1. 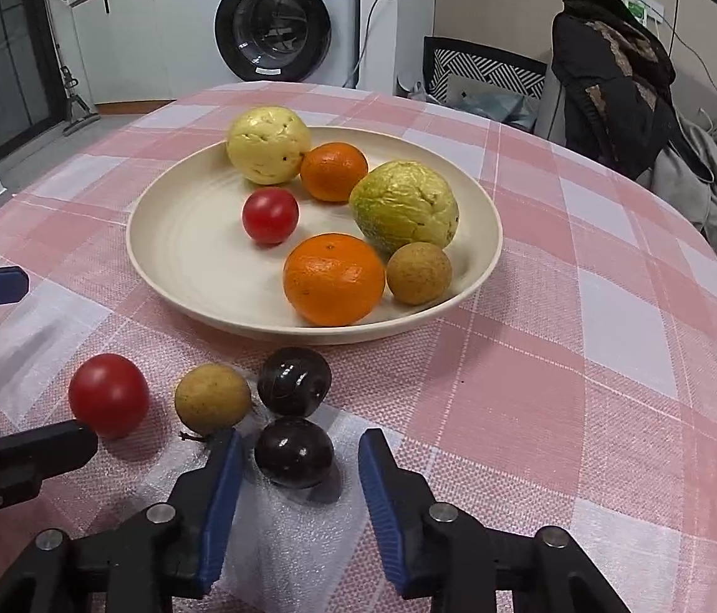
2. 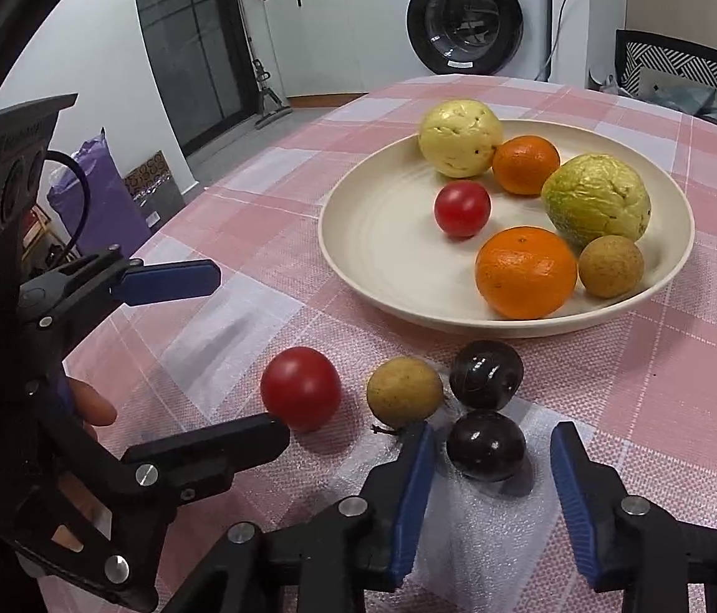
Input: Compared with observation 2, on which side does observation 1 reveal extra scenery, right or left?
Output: right
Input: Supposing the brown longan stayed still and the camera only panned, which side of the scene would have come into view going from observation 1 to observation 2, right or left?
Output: left
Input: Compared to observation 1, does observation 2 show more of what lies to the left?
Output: yes
